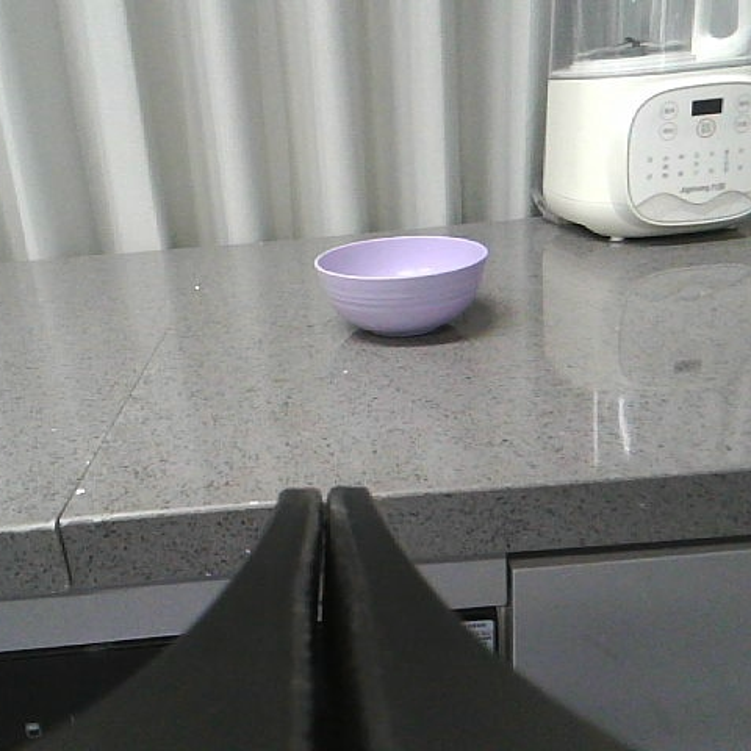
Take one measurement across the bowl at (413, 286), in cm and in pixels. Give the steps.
True size ≈ 11.6 cm
Edges: (323, 286), (477, 286)
Apparent size = 477 - 323 = 154 px
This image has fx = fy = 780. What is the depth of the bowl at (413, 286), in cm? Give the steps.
Distance = focal length × true size / apparent size = 780 × 11.6 / 154 = 58.8 cm
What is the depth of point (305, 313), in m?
0.689
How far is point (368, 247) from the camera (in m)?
0.670
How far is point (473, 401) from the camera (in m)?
0.486
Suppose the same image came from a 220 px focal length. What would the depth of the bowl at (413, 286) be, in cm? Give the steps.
Distance = focal length × true size / apparent size = 220 × 11.6 / 154 = 16.6 cm
